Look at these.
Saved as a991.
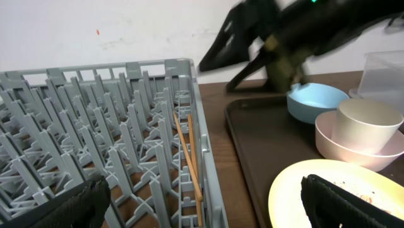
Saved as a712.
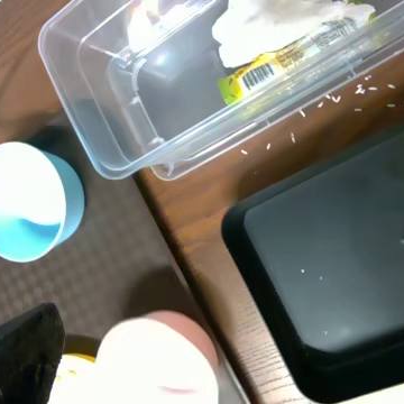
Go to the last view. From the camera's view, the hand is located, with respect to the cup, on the right.
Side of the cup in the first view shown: right.
